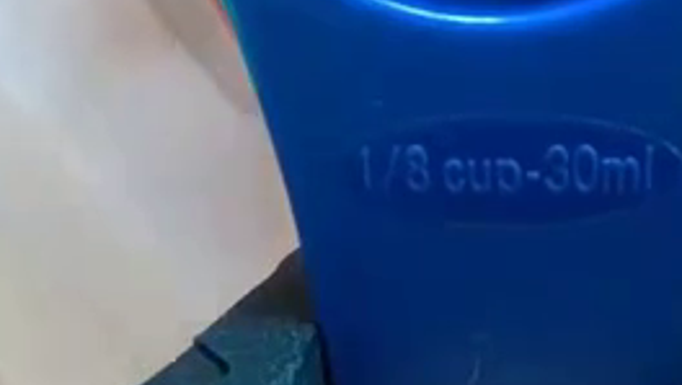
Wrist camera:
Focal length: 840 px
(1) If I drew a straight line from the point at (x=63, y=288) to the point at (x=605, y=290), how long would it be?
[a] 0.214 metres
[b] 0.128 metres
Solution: [b]
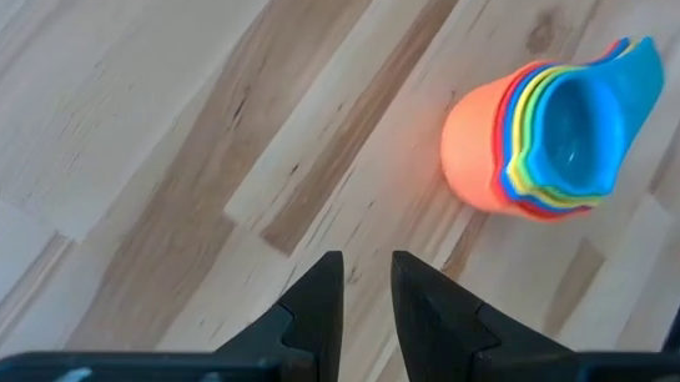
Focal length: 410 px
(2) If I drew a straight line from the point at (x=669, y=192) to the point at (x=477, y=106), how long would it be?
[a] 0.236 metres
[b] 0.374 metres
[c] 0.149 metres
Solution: [a]
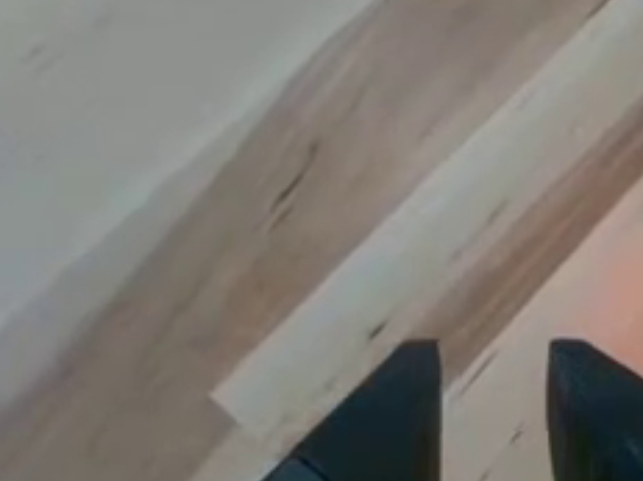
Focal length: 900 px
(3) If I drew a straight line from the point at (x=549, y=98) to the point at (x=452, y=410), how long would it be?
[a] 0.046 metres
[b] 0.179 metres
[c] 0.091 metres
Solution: [c]
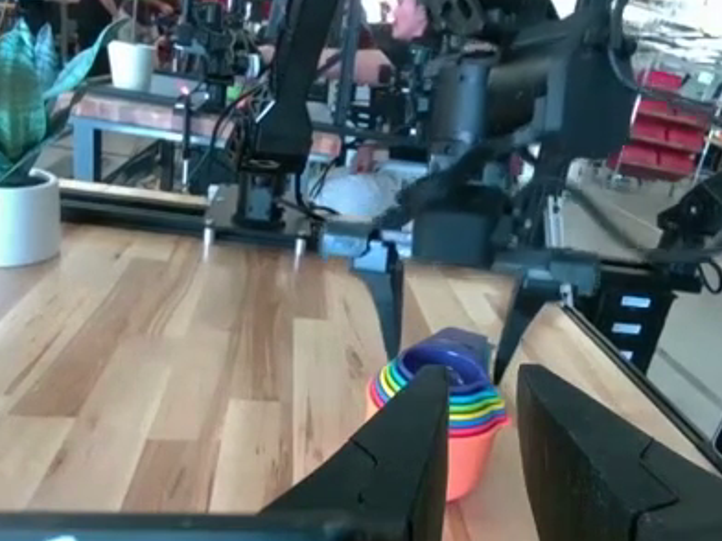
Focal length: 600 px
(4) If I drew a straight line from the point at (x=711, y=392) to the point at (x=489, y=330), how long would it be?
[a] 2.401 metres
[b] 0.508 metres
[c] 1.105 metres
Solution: [a]
